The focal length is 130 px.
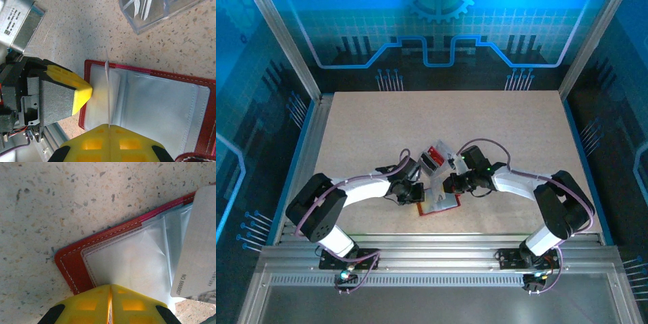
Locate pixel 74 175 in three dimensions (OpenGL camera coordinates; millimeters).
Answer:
(-17, 34, -66)

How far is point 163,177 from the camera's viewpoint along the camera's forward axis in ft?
0.288

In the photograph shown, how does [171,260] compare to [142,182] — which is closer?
[142,182]

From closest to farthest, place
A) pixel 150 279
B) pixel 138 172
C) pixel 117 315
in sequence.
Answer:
pixel 117 315 < pixel 138 172 < pixel 150 279

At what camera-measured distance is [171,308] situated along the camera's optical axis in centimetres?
13.6

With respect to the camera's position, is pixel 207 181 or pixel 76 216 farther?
pixel 207 181

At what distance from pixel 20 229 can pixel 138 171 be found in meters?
0.074

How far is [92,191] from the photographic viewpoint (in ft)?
0.238

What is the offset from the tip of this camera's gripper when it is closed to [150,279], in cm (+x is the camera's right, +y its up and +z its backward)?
(3.2, 0.5, -1.2)

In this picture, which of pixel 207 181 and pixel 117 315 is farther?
pixel 207 181

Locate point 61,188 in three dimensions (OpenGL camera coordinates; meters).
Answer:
(-0.024, 0.027, -0.066)

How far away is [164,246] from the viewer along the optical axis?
0.329 feet

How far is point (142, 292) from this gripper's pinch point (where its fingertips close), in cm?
3.1

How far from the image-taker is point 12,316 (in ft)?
0.254

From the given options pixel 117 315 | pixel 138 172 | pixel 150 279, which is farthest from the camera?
pixel 150 279

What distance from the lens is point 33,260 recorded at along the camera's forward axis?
0.235 feet

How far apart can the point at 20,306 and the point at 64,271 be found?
1.29 inches

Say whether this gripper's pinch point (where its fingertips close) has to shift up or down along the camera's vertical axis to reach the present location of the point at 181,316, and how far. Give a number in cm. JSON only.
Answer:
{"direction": "down", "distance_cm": 6.0}

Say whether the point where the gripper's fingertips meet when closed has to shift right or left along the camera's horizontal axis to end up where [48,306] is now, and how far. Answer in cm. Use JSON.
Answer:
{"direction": "left", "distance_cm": 4.0}

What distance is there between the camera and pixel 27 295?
0.253ft

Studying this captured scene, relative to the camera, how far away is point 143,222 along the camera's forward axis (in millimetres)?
89

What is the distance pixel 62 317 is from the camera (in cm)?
5.5

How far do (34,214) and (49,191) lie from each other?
0.014 metres

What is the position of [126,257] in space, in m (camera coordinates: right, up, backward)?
(0.013, -0.010, -0.091)

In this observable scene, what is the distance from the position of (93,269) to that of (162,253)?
55mm

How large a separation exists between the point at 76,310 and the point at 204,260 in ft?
0.251
